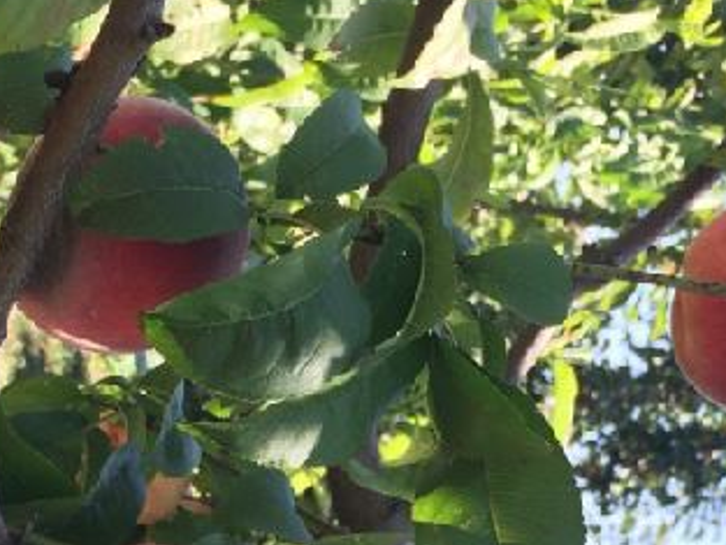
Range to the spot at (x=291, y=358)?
Roughly 75.8 cm.
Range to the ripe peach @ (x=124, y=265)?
Roughly 88.7 cm.
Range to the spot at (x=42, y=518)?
Roughly 90.2 cm.
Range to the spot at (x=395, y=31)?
Roughly 109.4 cm.
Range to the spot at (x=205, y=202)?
Roughly 82.8 cm.
